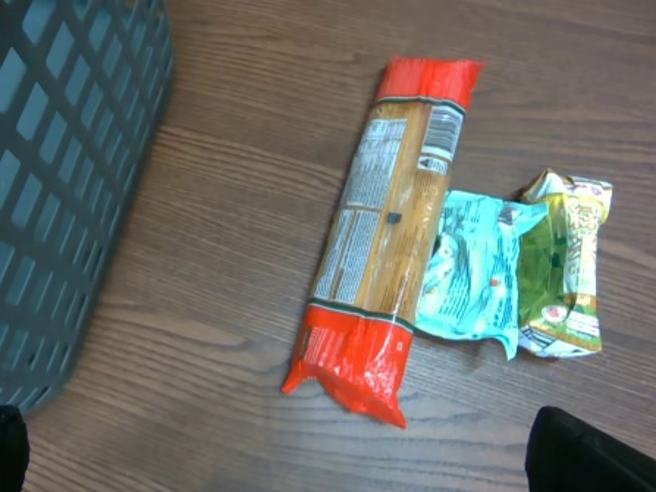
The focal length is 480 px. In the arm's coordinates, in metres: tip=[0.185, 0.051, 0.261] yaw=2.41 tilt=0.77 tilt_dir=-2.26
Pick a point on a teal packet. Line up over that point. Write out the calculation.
Teal packet: at (467, 303)
Going straight down, the gripper lands at: (280, 423)
Error right in the picture ≈ 0.133 m
Error up in the picture ≈ 0.083 m
Picture right, in the arm's axes = (cos(yaw), sin(yaw)) = (cos(2.41), sin(2.41)) = (-0.744, 0.668)
Picture up, in the arm's axes = (-sin(yaw), cos(yaw)) = (-0.668, -0.744)
Move = error right · picture right + error up · picture up = 0.133 · (-0.744, 0.668) + 0.083 · (-0.668, -0.744) = (-0.154, 0.027) m
Goal = tip + move = (0.185, 0.051) + (-0.154, 0.027) = (0.031, 0.078) m
Length of the move = √((-0.154)² + 0.027²) = 0.156 m
Lined up already (within 0.02 m)? 0.156 ≥ 0.02, so no
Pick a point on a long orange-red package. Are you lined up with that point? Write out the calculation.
Long orange-red package: at (357, 332)
Going straight down, the gripper lands at: (280, 423)
Error right in the picture ≈ 0.053 m
Error up in the picture ≈ 0.061 m
Picture right, in the arm's axes = (cos(yaw), sin(yaw)) = (cos(2.41), sin(2.41)) = (-0.744, 0.668)
Picture up, in the arm's axes = (-sin(yaw), cos(yaw)) = (-0.668, -0.744)
Move = error right · picture right + error up · picture up = 0.053 · (-0.744, 0.668) + 0.061 · (-0.668, -0.744) = (-0.080, -0.010) m
Goal = tip + move = (0.185, 0.051) + (-0.080, -0.010) = (0.105, 0.041) m
Length of the move = √((-0.080)² + (-0.010)²) = 0.081 m
Lined up (within 0.02 m)? 0.081 ≥ 0.02, so no
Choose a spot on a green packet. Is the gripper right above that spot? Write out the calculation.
Green packet: at (558, 320)
Going straight down, the gripper lands at: (280, 423)
Error right in the picture ≈ 0.186 m
Error up in the picture ≈ 0.067 m
Picture right, in the arm's axes = (cos(yaw), sin(yaw)) = (cos(2.41), sin(2.41)) = (-0.744, 0.668)
Picture up, in the arm's axes = (-sin(yaw), cos(yaw)) = (-0.668, -0.744)
Move = error right · picture right + error up · picture up = 0.186 · (-0.744, 0.668) + 0.067 · (-0.668, -0.744) = (-0.183, 0.074) m
Goal = tip + move = (0.185, 0.051) + (-0.183, 0.074) = (0.002, 0.125) m
Length of the move = √((-0.183)² + 0.074²) = 0.197 m
Lined up (within 0.02 m)? 0.197 ≥ 0.02, so no
